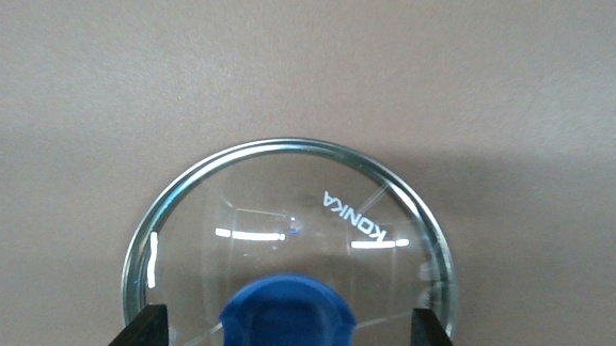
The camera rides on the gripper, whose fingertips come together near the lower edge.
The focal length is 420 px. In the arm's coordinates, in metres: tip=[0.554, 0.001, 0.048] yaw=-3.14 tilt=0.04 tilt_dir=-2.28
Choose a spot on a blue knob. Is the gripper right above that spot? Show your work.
Blue knob: at (286, 342)
Where the gripper would land: (290, 328)
Error right in the picture ≈ -0.001 m
Error up in the picture ≈ -0.005 m
Picture right, in the arm's axes = (cos(yaw), sin(yaw)) = (cos(-3.14), sin(-3.14)) = (-1.000, -0.002)
Picture up, in the arm's axes = (-sin(yaw), cos(yaw)) = (0.002, -1.000)
Move = error right · picture right + error up · picture up = -0.001 · (-1.000, -0.002) + (-0.005) · (0.002, -1.000) = (0.001, 0.005) m
Goal = tip + move = (0.554, 0.001) + (0.001, 0.005) = (0.555, 0.006) m
Distance to move = √(0.001² + 0.005²) = 0.005 m
Lined up (within 0.02 m)? 0.005 < 0.02, so yes
